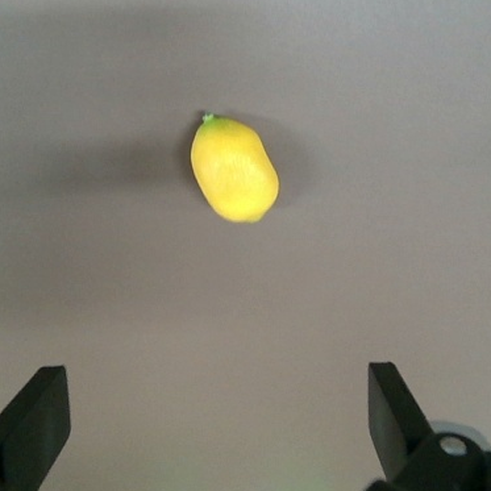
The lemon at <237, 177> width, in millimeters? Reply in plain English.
Around 55 mm, I'd say.
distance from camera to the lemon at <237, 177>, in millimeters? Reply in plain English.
Approximately 377 mm.
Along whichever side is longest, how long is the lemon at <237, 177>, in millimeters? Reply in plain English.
93 mm, roughly.
